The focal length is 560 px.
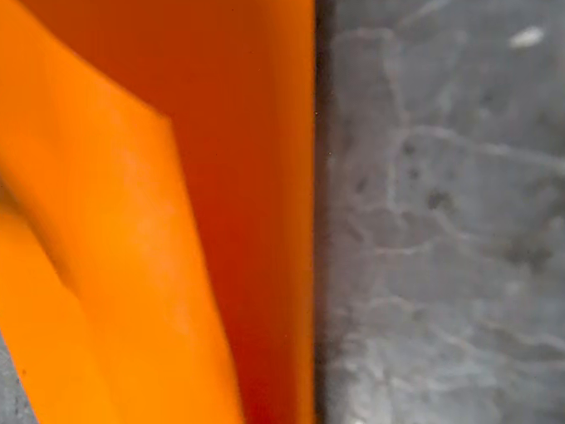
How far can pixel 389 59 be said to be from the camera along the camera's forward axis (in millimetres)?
71

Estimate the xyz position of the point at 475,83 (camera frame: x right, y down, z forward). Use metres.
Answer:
(0.020, -0.012, 0.065)

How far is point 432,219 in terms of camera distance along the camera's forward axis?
2.65 inches

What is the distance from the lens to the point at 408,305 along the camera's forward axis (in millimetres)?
69

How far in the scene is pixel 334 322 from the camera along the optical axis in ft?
0.247

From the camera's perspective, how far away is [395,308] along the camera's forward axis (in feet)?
0.230

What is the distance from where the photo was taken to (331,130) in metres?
0.075

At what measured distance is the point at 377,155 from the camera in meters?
0.071

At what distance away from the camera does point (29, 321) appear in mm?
123

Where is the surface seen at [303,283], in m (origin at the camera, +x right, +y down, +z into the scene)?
(0.002, 0.009, 0.075)

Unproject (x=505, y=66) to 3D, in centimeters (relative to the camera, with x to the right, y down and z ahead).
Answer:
(2.2, -1.3, 6.3)

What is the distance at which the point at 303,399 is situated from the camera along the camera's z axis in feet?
0.245
